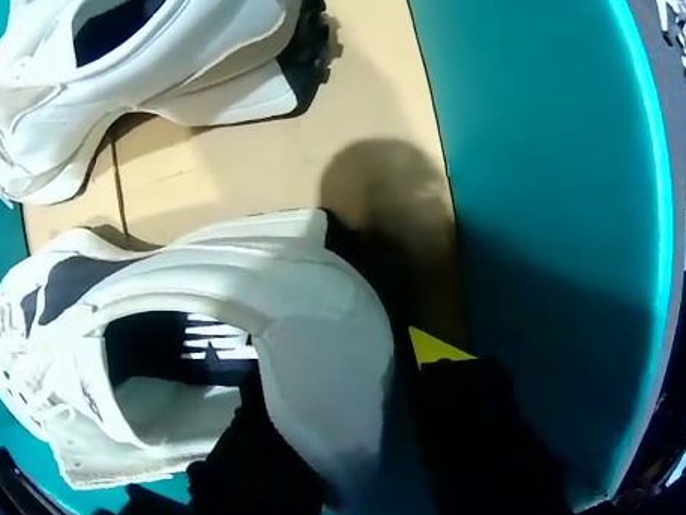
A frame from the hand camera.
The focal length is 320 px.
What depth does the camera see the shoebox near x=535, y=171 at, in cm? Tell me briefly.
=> I'd say 8 centimetres.
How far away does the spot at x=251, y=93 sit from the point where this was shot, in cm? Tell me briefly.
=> Somewhere near 13 centimetres.
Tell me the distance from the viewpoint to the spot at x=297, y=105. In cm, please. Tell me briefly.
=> Maybe 15 centimetres.
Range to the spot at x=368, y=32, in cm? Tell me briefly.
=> About 15 centimetres from the camera.
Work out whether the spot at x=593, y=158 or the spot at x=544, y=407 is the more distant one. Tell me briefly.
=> Probably the spot at x=544, y=407.
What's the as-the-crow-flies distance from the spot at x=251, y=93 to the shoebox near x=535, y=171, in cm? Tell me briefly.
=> That's roughly 13 centimetres.
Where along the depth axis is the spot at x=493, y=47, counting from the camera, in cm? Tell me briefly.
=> The depth is 8 centimetres.
